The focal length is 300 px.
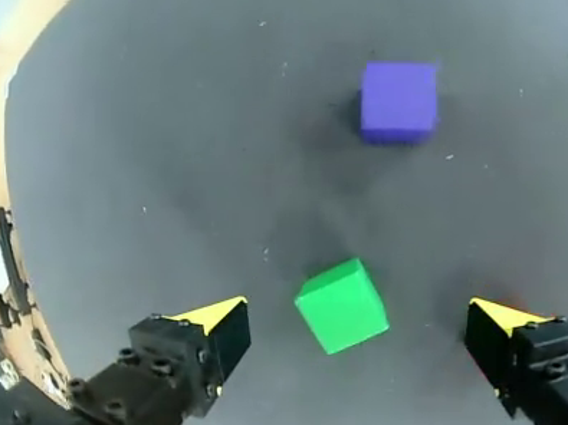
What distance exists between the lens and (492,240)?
0.128 m

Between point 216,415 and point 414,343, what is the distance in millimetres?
145

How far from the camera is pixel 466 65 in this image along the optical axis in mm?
126

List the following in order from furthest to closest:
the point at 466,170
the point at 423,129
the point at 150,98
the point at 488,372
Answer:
the point at 150,98
the point at 466,170
the point at 423,129
the point at 488,372

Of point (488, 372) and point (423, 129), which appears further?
point (423, 129)

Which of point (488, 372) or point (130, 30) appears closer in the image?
point (488, 372)

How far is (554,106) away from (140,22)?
0.935 feet

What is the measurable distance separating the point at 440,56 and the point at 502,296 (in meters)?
0.137

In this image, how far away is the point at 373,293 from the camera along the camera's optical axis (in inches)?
4.91

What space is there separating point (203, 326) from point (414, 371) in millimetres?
124

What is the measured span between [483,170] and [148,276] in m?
0.204

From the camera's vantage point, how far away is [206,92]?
6.38 inches

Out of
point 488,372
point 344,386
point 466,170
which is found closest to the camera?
point 488,372

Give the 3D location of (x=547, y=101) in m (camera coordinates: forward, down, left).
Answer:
(0.114, -0.063, -0.145)

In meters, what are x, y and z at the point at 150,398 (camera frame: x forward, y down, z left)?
(0.054, 0.041, 0.033)

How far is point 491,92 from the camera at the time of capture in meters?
0.123

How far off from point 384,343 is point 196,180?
13.6 cm

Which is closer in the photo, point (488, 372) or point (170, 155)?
point (488, 372)

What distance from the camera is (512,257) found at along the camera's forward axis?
0.126 m

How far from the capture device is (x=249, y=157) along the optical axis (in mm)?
157

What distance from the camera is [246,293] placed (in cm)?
16.2

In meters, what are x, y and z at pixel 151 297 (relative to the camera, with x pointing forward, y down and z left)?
(0.179, 0.055, 0.088)

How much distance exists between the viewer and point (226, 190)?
0.161m
